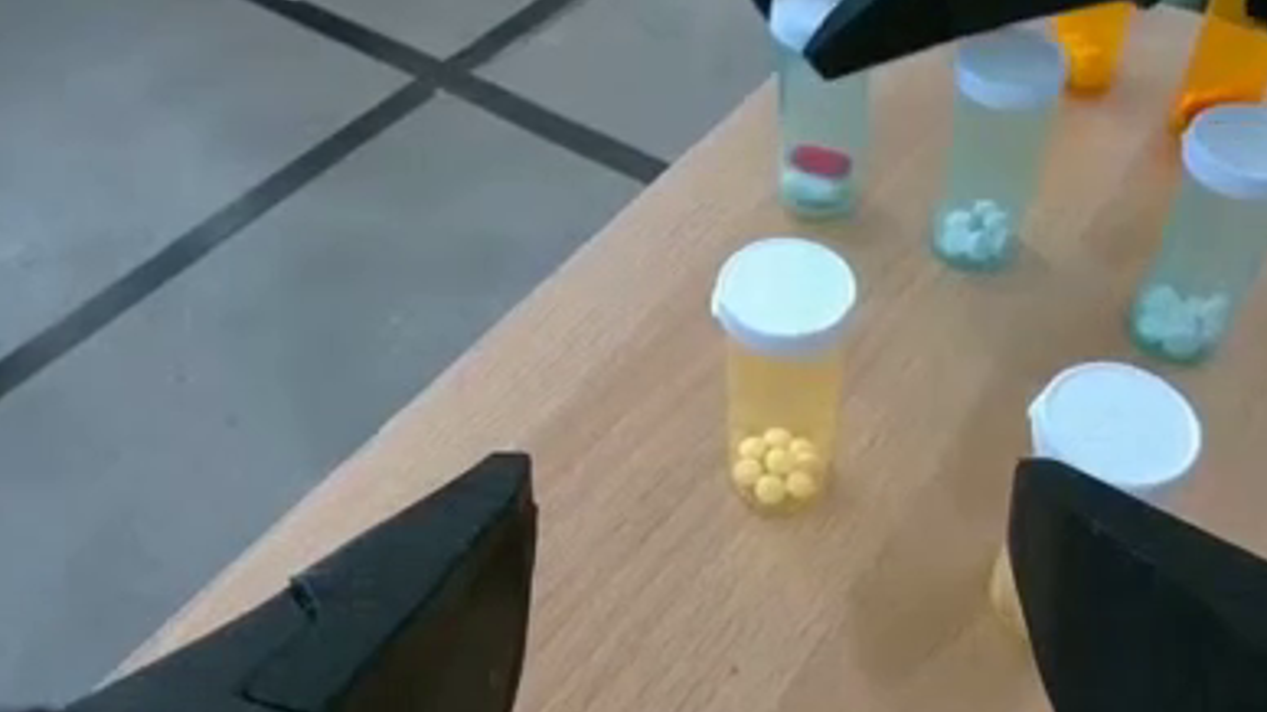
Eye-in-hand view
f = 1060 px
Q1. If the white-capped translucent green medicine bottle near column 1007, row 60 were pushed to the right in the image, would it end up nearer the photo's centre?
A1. no

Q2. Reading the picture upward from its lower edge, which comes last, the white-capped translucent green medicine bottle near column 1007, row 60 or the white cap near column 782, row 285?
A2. the white-capped translucent green medicine bottle

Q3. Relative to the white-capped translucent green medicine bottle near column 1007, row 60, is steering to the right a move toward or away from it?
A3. toward

